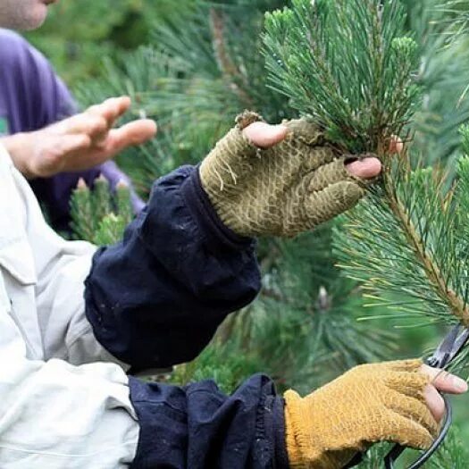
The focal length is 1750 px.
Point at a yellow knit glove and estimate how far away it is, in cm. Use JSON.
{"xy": [278, 181], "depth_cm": 176.9}
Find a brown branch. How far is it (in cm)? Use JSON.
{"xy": [465, 312], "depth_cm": 173.5}
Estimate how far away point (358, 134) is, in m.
1.69
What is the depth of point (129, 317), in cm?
204.2
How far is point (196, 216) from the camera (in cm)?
187.2
